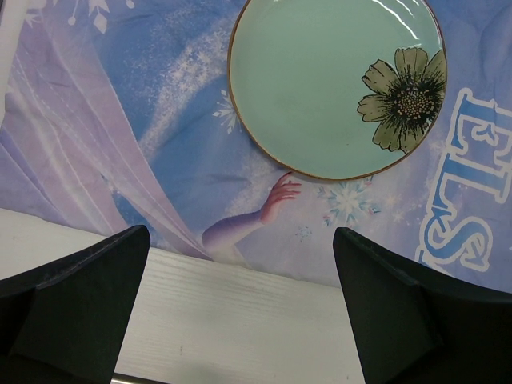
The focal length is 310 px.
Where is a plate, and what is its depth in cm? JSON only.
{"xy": [338, 80], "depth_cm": 28.9}
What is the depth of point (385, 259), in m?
0.099
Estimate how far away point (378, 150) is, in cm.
28.8
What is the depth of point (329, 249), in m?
0.295
